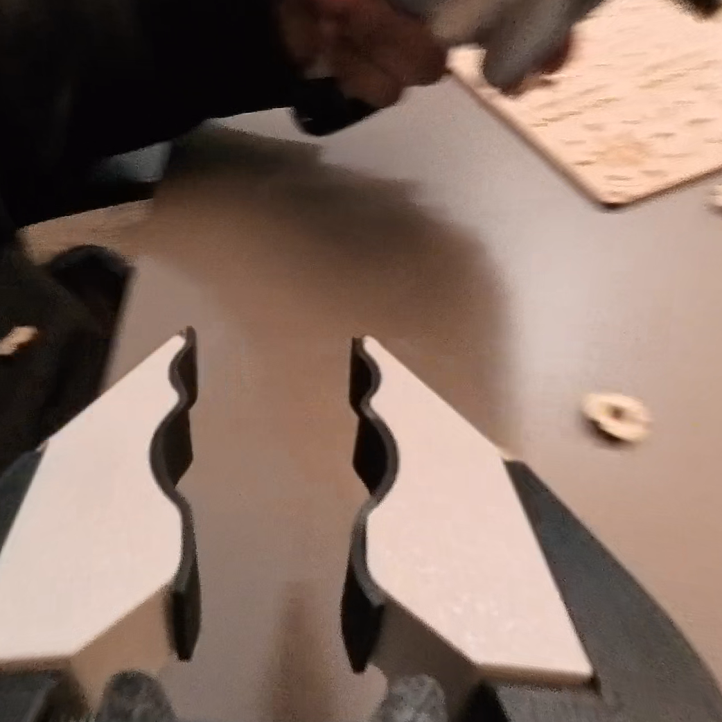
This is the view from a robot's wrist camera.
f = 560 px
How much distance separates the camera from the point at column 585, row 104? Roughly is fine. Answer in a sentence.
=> The depth of the point at column 585, row 104 is 31 cm.
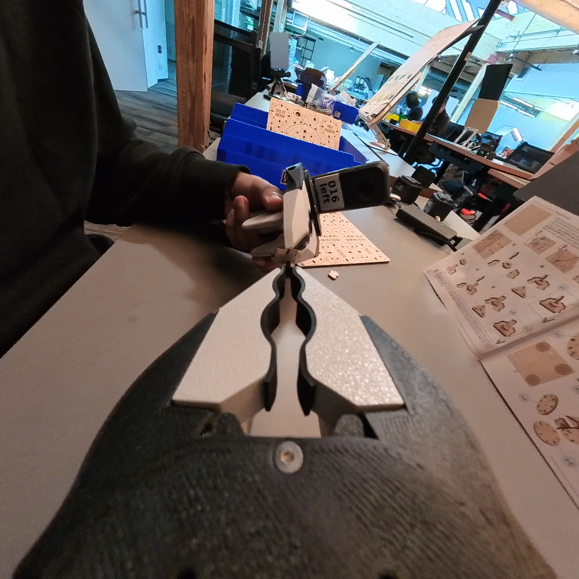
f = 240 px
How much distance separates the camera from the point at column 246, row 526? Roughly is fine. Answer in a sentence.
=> The depth of the point at column 246, row 526 is 4 cm.
